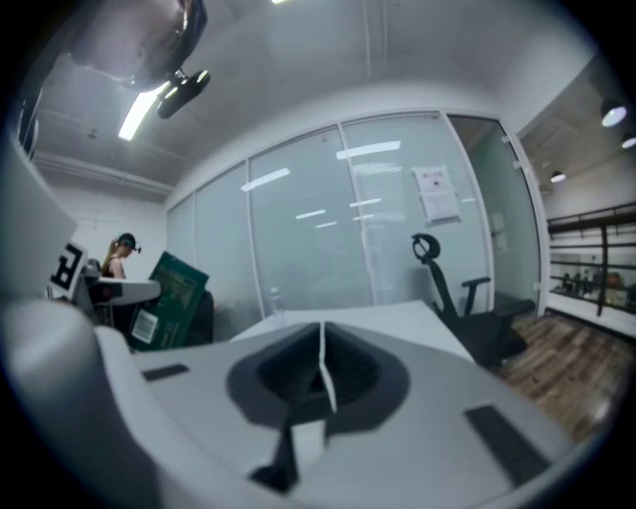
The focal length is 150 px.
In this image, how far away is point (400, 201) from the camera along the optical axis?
1092 millimetres

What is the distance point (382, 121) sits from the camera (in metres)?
1.118

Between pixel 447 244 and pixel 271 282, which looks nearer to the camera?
pixel 447 244

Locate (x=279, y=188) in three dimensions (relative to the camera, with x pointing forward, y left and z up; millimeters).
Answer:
(1387, 415, 629)

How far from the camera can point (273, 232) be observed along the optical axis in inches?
54.91

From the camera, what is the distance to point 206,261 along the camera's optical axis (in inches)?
66.82

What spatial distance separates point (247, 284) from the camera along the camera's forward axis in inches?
58.28

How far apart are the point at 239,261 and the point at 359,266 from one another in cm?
124.3

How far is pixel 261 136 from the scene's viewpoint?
4.917 ft

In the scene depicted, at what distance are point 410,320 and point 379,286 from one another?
53.9 centimetres

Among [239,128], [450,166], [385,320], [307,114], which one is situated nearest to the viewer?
[385,320]

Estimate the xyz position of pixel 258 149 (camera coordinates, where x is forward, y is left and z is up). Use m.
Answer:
(1.459, 0.726, 1.184)

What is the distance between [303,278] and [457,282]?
131.8 centimetres

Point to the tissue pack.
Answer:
(164, 299)

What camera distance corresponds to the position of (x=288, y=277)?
1.346 metres

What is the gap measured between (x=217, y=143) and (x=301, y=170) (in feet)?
5.698

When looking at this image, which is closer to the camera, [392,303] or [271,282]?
[392,303]

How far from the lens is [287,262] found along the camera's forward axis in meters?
1.350
